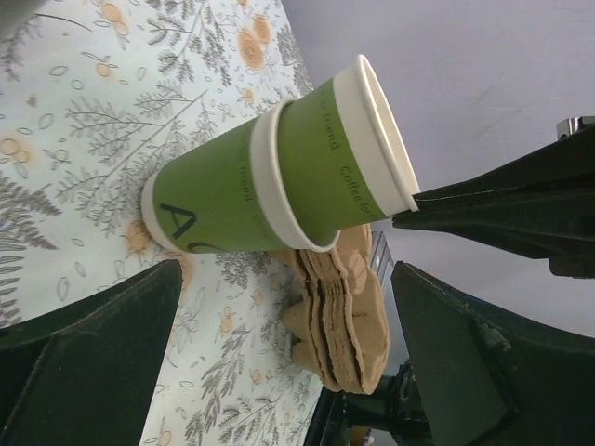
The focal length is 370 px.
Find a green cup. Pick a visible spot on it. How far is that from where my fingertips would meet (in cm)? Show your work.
Where the fingertips would meet: pixel (286, 270), depth ≈ 14.9 cm
Green cup: pixel (348, 174), depth ≈ 16.4 cm
Forward = object depth - fingertip depth = 16.4 - 14.9 = 1.5 cm
Right of the fingertips ≈ 2.7 cm
Down from the fingertips ≈ -4.1 cm
Total distance = √(forward² + right² + down²) = √(1.5² + 2.7² + (-4.1)²) = 5.1 cm
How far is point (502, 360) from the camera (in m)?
0.074
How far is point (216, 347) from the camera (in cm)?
28.4
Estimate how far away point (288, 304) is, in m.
0.378
